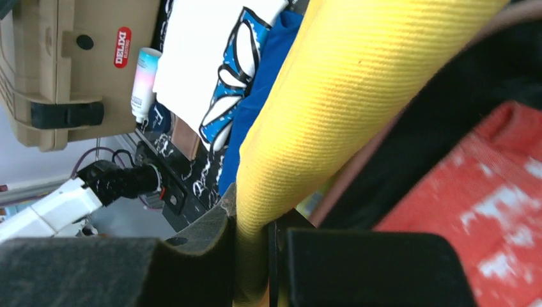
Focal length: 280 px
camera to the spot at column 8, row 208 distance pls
Approx. 0.690 m
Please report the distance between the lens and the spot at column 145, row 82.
Approx. 0.532 m
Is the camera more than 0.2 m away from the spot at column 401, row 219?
Yes
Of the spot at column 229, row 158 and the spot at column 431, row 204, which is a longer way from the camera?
The spot at column 229, row 158
